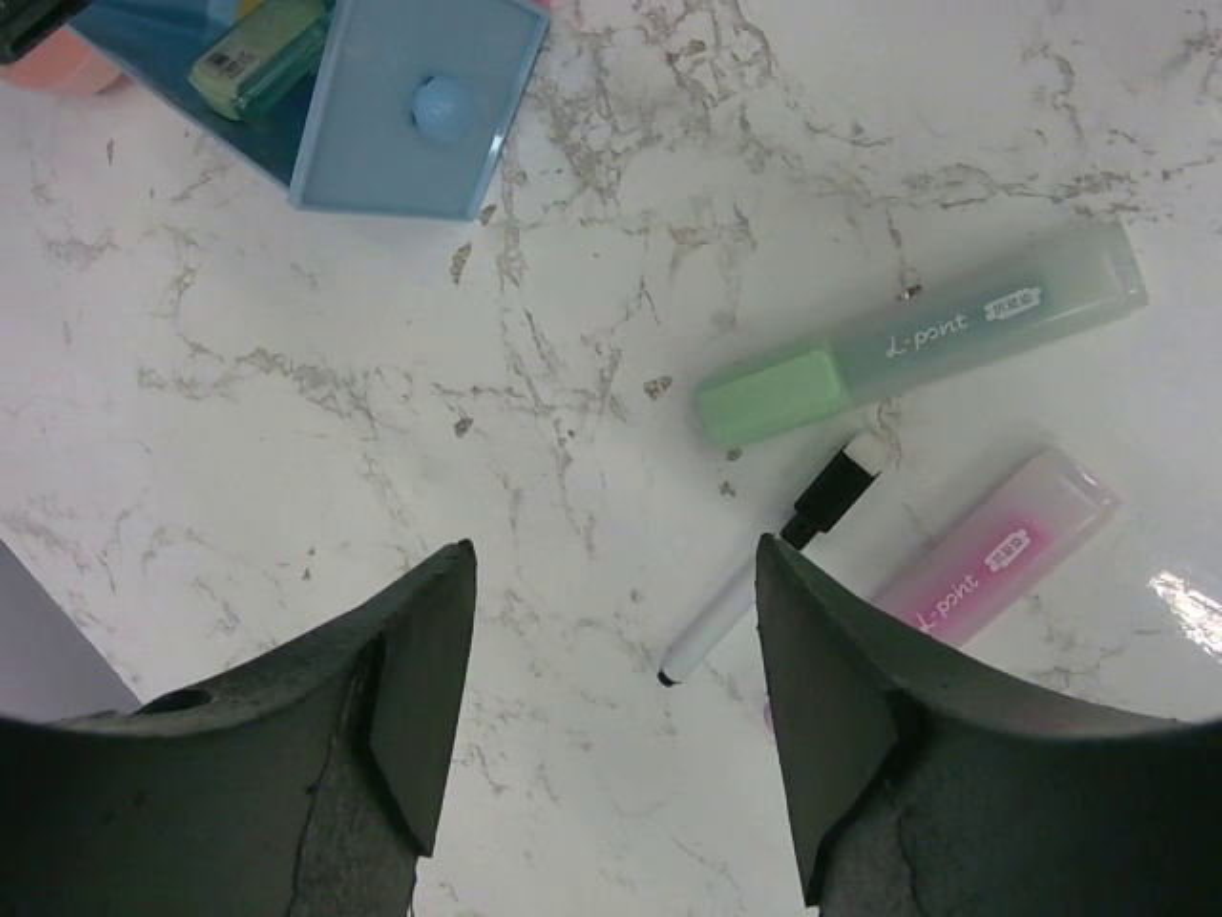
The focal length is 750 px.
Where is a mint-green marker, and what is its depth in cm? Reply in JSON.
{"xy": [1075, 281], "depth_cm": 17.6}
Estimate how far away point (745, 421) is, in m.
0.218
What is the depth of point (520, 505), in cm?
28.4
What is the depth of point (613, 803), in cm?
28.8
